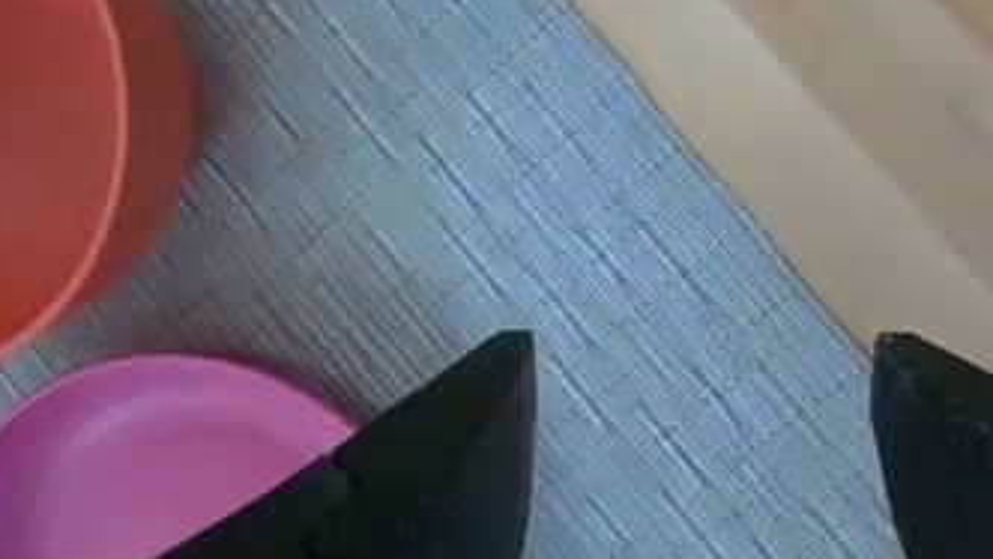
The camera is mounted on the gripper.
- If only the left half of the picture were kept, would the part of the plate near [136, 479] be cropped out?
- no
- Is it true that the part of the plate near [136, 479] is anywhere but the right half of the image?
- yes
